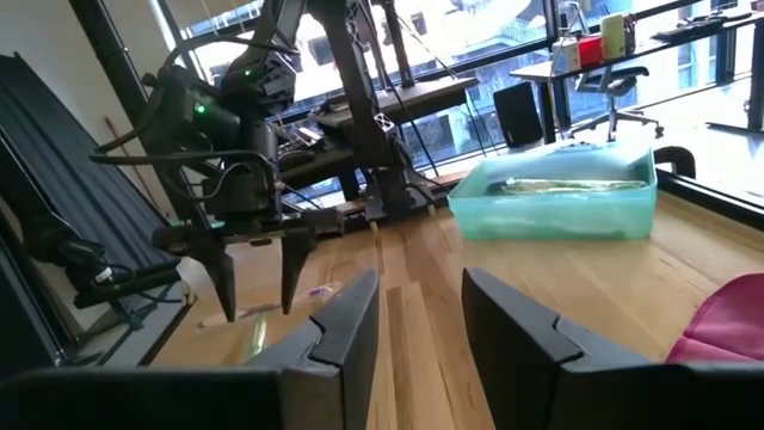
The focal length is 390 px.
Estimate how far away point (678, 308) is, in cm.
34.2
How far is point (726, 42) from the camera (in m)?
3.414
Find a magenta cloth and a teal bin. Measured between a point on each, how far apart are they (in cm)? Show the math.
Magenta cloth: at (722, 336), depth ≈ 30.1 cm
Teal bin: at (609, 215), depth ≈ 45.2 cm
Difference in the image plane ≈ 9.5 cm
Depth difference = 45.2 - 30.1 = 15.1 cm
Straight-line distance = √(difference in the image plane² + depth difference²) = √(9.5² + 15.1²) = 17.8 cm
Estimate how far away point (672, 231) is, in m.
0.450
